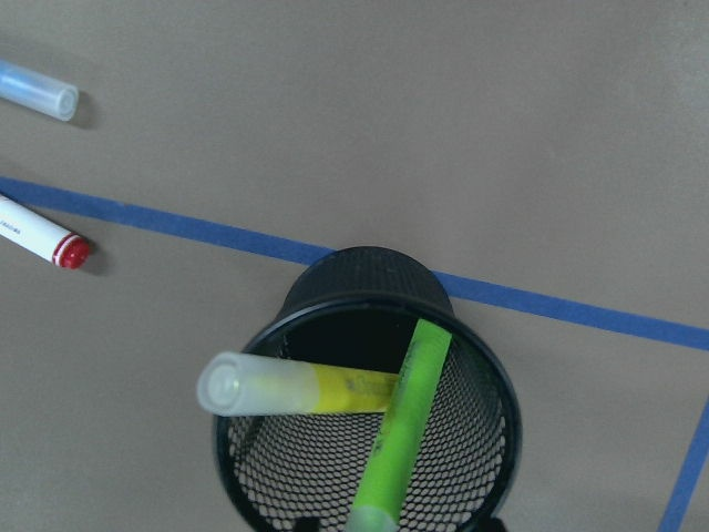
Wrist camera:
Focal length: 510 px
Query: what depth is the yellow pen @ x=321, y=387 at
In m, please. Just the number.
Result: 0.161
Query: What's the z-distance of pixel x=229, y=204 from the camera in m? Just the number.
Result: 0.230
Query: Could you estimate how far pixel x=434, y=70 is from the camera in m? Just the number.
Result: 0.216
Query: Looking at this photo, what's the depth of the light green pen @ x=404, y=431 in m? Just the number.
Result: 0.176
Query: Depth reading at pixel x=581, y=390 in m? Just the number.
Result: 0.242
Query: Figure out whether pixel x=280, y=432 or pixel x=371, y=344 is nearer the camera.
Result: pixel x=280, y=432
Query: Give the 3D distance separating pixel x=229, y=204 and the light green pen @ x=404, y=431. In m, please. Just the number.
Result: 0.124
